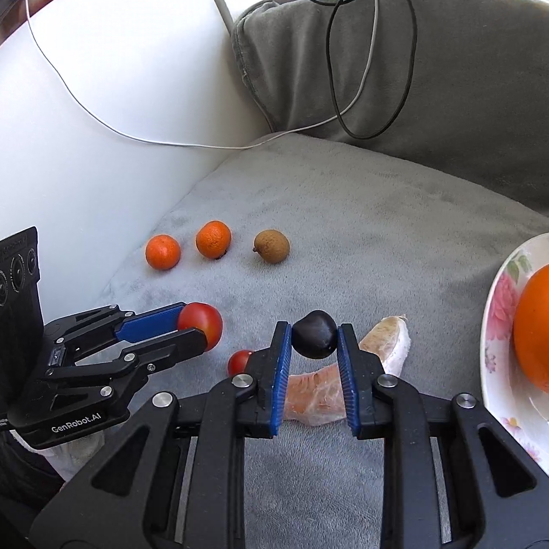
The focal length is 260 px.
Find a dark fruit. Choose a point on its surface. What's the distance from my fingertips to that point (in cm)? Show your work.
Where the fingertips would meet: pixel (313, 336), depth ≈ 12.9 cm
Dark fruit: pixel (314, 334), depth ≈ 11.7 cm
Forward = object depth − fingertip depth = 11.7 − 12.9 = -1.2 cm
Right of the fingertips ≈ 0.1 cm
Down from the fingertips ≈ -0.5 cm
Total distance = √(forward² + right² + down²) = √((-1.2)² + 0.1² + (-0.5)²) = 1.3 cm
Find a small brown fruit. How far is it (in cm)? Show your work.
Pixel: (272, 246)
Edge pixels: (258, 234), (286, 257)
Apparent size = √((286 − 258)² + (257 − 234)²) = 36 px
Physical size ≈ 3.1 cm
Distance from the camera = focal length × physical size ÷ apparent size = 260 × 3.1 ÷ 36 = 22.4 cm
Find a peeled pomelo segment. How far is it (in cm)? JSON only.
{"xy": [314, 401], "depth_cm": 13.0}
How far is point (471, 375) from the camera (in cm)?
13.0
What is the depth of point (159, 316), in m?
0.160
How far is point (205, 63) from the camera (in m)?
0.265
